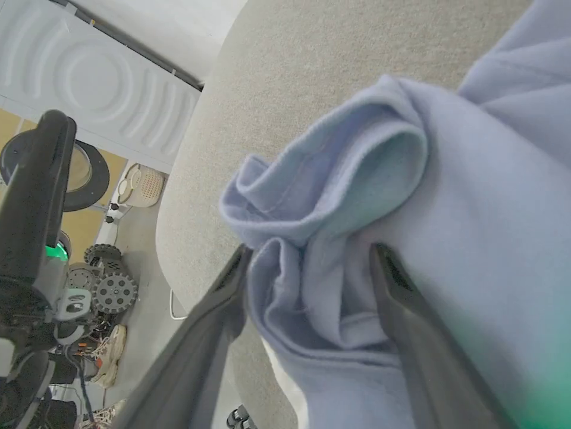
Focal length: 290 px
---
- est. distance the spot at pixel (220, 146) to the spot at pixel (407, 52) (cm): 20
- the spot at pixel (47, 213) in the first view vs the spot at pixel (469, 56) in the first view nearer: spot at pixel (469, 56) in the first view
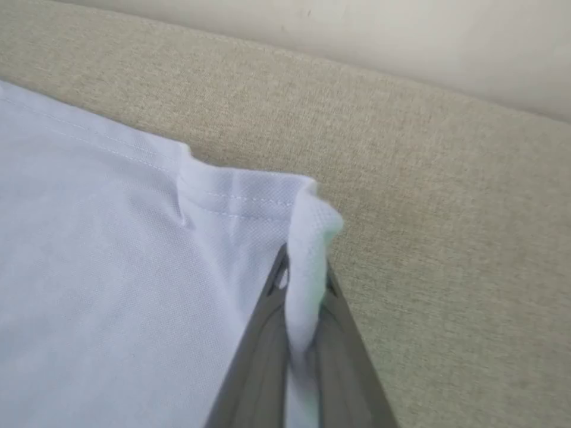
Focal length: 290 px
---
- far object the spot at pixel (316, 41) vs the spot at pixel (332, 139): spot at pixel (316, 41)
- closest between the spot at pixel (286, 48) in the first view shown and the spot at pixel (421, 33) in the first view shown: spot at pixel (421, 33) in the first view shown
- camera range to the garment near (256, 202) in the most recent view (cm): 16
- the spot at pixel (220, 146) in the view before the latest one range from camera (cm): 30
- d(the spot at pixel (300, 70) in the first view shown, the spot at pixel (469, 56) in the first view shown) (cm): 13
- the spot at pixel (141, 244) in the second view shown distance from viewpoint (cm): 16
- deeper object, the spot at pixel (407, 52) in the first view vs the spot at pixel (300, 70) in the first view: spot at pixel (300, 70) in the first view
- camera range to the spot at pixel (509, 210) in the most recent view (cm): 16
